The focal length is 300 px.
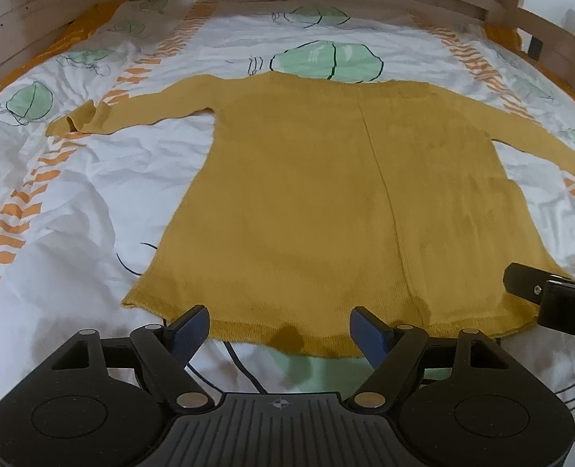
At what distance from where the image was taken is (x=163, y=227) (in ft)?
0.882

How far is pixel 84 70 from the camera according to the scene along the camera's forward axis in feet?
1.744

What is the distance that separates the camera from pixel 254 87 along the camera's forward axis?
1.505 feet

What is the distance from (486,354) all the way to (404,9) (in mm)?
1400

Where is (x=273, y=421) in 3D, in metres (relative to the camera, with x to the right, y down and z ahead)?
(-0.003, 0.039, 0.054)

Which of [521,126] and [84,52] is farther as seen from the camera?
[84,52]

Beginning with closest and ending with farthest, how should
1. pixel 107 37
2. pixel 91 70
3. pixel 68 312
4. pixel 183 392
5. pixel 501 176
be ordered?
pixel 183 392 → pixel 68 312 → pixel 501 176 → pixel 91 70 → pixel 107 37

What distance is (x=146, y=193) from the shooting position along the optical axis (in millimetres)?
294

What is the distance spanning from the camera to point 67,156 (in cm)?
34.4

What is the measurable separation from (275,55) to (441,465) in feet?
2.268

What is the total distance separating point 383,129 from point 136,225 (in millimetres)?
326

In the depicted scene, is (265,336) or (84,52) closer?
(265,336)

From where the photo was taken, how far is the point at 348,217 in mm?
272

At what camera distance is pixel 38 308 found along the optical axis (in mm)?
153

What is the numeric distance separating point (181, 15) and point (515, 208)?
116.1 centimetres

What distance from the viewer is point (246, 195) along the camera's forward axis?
290 millimetres

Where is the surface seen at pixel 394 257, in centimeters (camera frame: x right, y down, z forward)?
(9.0, 2.0, 24.3)

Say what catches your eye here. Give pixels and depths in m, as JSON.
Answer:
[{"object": "yellow sweater", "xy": [348, 216], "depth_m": 0.274}, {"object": "duvet cover", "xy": [82, 199], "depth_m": 0.268}]
